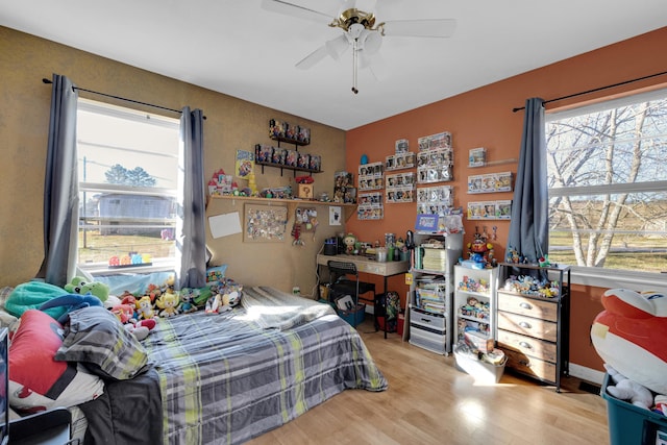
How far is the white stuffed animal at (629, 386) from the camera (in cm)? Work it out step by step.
Edge pixels: (604, 367), (653, 396)
Physical size ~ 21.2 cm
Size in pixels = sqrt((653 - 604)**2 + (396 - 367)**2) = 57 px
Focal length ~ 300 px
Depth = focal length * physical size / size in pixels = 300 * 21.2 / 57 = 111.6 cm
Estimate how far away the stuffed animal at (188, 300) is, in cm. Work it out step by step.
Edge pixels: (186, 288), (186, 313)
Physical size ~ 21.8 cm
Size in pixels = 313 - 288 = 25 px
Depth = focal length * physical size / size in pixels = 300 * 21.8 / 25 = 261.6 cm
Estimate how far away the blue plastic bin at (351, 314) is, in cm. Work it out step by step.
Edge pixels: (337, 312), (365, 312)
Physical size ~ 32.9 cm
Size in pixels = 365 - 337 = 28 px
Depth = focal length * physical size / size in pixels = 300 * 32.9 / 28 = 352.5 cm
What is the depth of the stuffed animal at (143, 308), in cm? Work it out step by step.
Edge pixels: (145, 295), (144, 319)
Physical size ~ 18.5 cm
Size in pixels = sqrt((145 - 144)**2 + (319 - 295)**2) = 24 px
Depth = focal length * physical size / size in pixels = 300 * 18.5 / 24 = 231.2 cm
